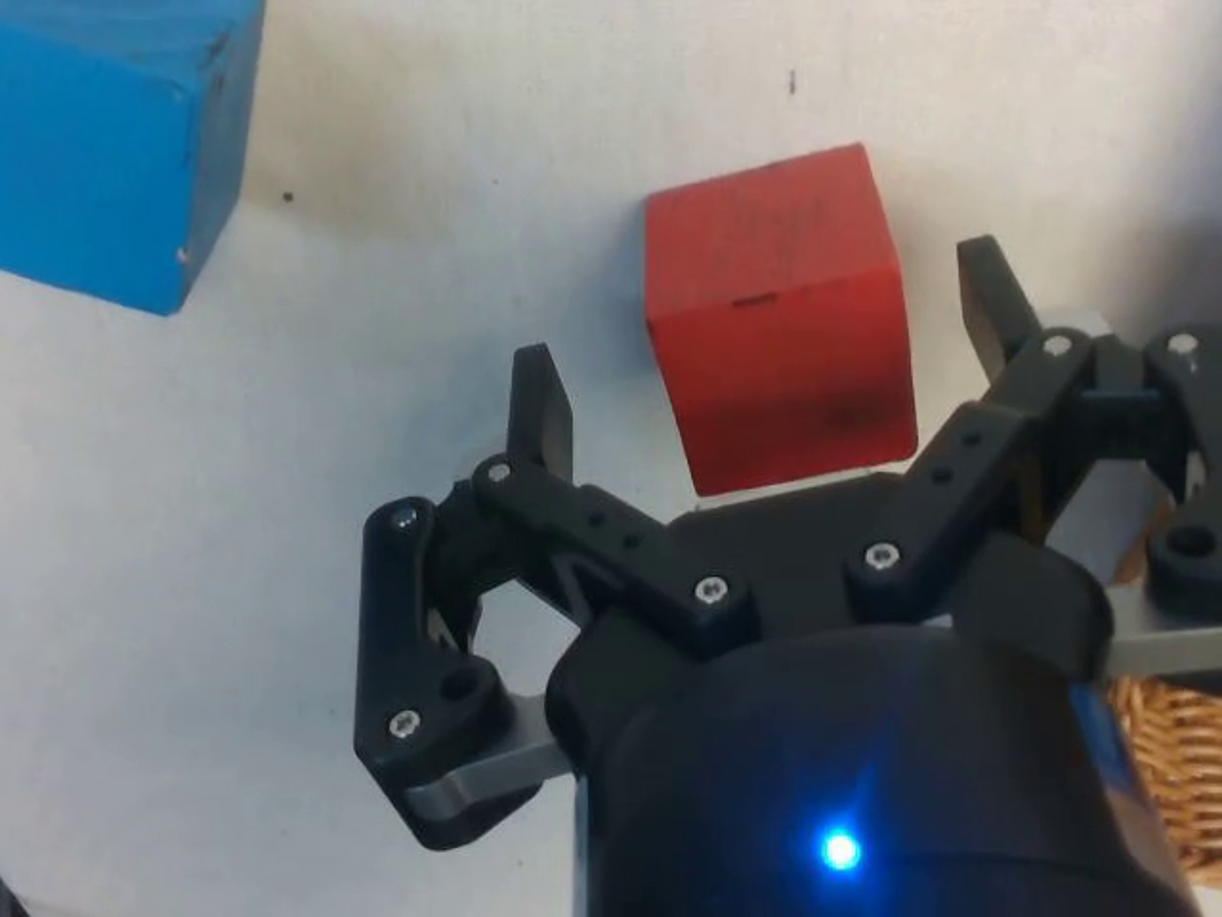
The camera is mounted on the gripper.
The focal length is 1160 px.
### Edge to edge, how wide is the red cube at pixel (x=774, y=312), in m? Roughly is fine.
Around 0.05 m across.

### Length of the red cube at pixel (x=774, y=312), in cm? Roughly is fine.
Maybe 7 cm.

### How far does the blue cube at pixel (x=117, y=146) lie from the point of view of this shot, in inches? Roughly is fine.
Approximately 8 in.

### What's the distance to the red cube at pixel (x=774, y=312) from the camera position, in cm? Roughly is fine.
About 22 cm from the camera.

